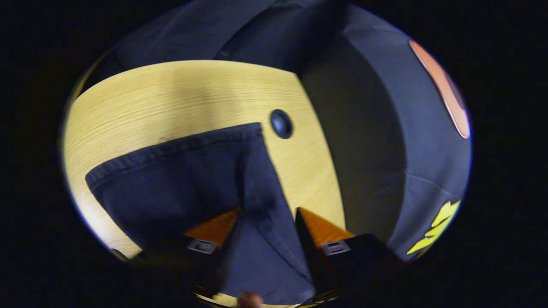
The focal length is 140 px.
<question>Now determine: pixel (376, 202) or pixel (171, 154), which is farther from the camera?</question>
<answer>pixel (376, 202)</answer>
<question>Give the 3D distance separating pixel (376, 202) and pixel (161, 157). Answer in millimeters. Just the number.</question>
<answer>407</answer>
<question>What's the straight distance from pixel (248, 162) over to pixel (291, 103)? Answer in millimeters. Just the number.</question>
<answer>172</answer>
<question>What is the distance between pixel (357, 226) and pixel (245, 109), measured point to point? Answer in millimeters. Just the number.</question>
<answer>460</answer>
<question>How far is pixel (357, 226) from where the picture was taken? Answer in millimeters. Just the number.</question>
<answer>313</answer>
<question>What's the depth to pixel (248, 162)? Answer in millimeters. Just the number.</question>
<answer>157</answer>
